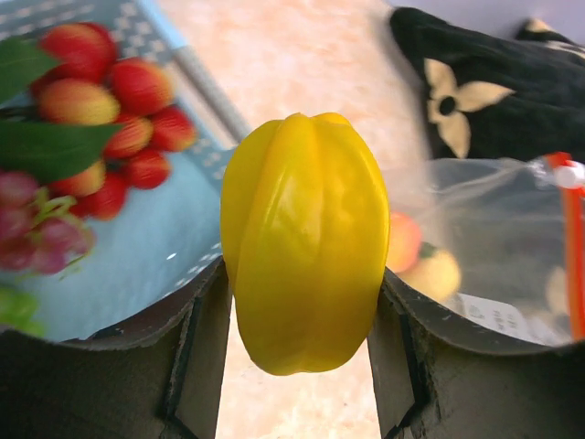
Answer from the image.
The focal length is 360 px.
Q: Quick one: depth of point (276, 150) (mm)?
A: 101 millimeters
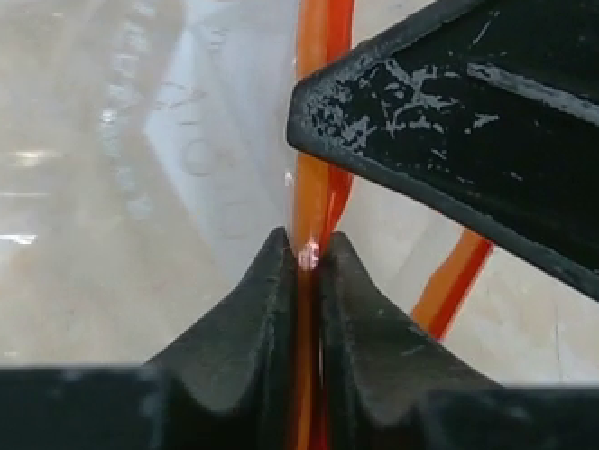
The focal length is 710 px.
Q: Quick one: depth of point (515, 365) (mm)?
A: 293 millimeters
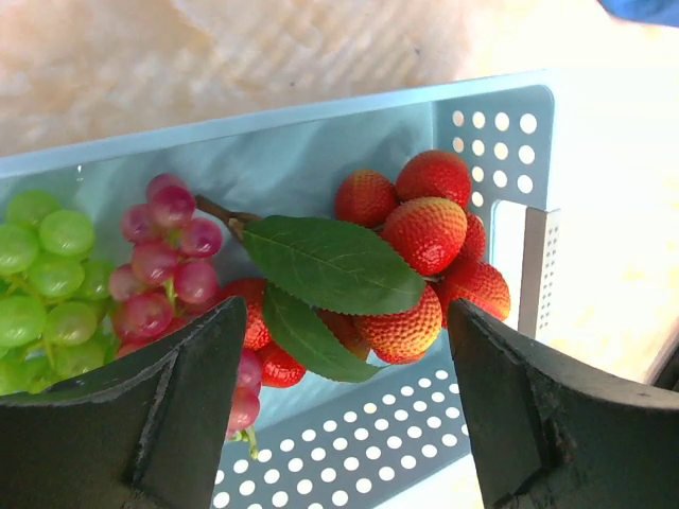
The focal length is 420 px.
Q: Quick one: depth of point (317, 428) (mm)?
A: 267 millimeters
